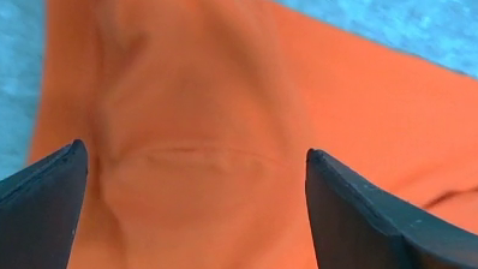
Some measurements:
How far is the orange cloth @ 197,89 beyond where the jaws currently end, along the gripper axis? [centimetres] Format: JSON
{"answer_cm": 7.7}
